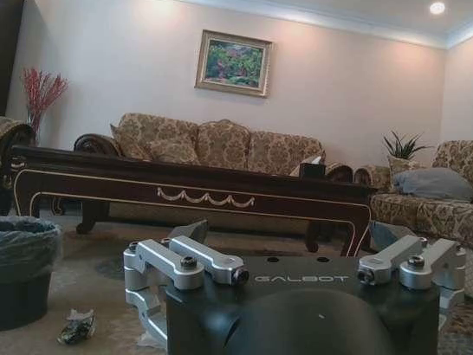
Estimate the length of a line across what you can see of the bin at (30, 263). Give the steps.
Actual size ~ 31.6 cm
Edge pixels: (30, 217), (30, 322)
Apparent size = 322 - 217 = 105 px
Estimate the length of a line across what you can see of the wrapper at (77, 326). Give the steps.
Actual size ~ 7.5 cm
Edge pixels: (68, 322), (93, 334)
Apparent size = sqrt((93 - 68)**2 + (334 - 322)**2) = 28 px
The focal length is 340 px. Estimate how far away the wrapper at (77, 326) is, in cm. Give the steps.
Distance = focal length * actual size / apparent size = 340 * 7.5 / 28 = 91.1 cm
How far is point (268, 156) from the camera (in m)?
3.25
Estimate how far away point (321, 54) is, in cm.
375.3
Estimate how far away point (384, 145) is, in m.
3.80
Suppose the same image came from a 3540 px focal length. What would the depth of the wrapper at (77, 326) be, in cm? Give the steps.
Distance = focal length * actual size / apparent size = 3540 * 7.5 / 28 = 948.2 cm
